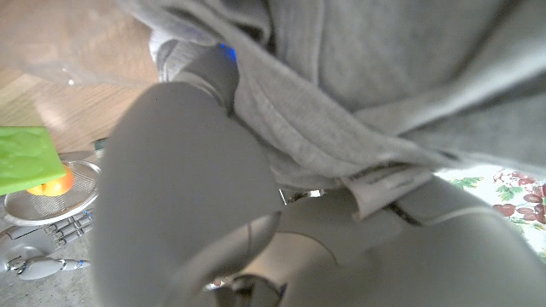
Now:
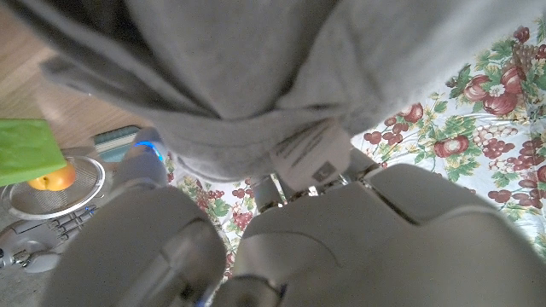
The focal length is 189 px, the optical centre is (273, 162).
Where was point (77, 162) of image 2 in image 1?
[76, 167]
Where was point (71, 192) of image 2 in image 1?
[69, 196]
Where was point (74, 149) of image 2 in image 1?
[73, 154]
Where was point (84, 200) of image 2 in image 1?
[83, 205]
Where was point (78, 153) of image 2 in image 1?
[77, 157]
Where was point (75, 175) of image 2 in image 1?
[74, 179]
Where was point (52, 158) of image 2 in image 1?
[50, 167]
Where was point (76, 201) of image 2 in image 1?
[74, 205]
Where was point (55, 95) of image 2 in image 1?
[56, 102]
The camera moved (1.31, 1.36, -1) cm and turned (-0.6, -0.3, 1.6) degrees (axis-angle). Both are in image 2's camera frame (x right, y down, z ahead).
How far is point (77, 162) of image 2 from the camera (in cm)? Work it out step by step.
In image 1: (76, 167)
Lens distortion: small
With the camera's turn undone = (76, 167) rotated by (0.6, 0.3, -1.6) degrees = (78, 170)
Parallax in y = 170 − 162 = 8 px, too small to triangulate
Estimated depth ≈ 34.9 cm
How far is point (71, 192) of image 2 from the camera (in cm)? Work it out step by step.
In image 1: (69, 196)
Lens distortion: small
With the camera's turn undone = (69, 196) rotated by (0.6, 0.3, -1.6) degrees = (73, 199)
Parallax in y = 199 − 192 = 7 px, too small to triangulate
Estimated depth ≈ 36.6 cm
